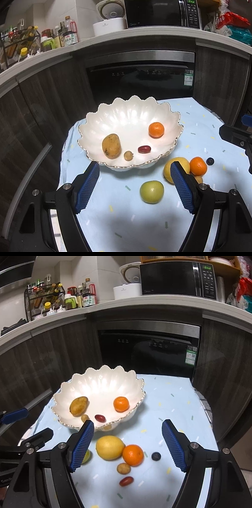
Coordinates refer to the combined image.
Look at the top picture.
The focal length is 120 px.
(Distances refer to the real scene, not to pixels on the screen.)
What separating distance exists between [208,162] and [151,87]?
460 mm

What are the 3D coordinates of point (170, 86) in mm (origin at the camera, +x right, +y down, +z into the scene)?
(219, -201, 543)

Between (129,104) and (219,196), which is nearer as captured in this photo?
(219,196)

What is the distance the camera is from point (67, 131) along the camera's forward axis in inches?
23.65

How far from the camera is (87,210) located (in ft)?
0.647

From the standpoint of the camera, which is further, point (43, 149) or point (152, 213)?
point (43, 149)

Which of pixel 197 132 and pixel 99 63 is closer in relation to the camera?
pixel 197 132

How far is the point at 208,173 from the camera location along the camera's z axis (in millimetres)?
216

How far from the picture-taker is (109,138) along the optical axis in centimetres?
30.7

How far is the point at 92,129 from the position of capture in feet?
1.151

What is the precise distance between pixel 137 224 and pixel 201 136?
29.9 cm

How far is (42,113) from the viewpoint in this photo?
1.418 ft

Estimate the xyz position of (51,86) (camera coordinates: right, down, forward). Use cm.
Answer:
(-35.2, -18.9, 45.7)

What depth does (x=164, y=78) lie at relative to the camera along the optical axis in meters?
0.527

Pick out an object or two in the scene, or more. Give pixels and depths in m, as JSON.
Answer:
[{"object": "brown mango", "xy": [111, 146], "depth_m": 0.283}, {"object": "black dishwasher", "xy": [141, 81], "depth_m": 0.578}, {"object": "white scalloped bowl", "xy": [132, 108], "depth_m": 0.413}, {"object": "small longan", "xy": [128, 155], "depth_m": 0.274}, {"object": "lemon", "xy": [167, 168], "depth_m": 0.215}, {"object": "tangerine", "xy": [156, 130], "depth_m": 0.314}]

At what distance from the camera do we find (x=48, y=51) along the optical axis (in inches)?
14.42

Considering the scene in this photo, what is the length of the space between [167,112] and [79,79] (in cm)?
55.2

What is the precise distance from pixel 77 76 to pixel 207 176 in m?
0.748
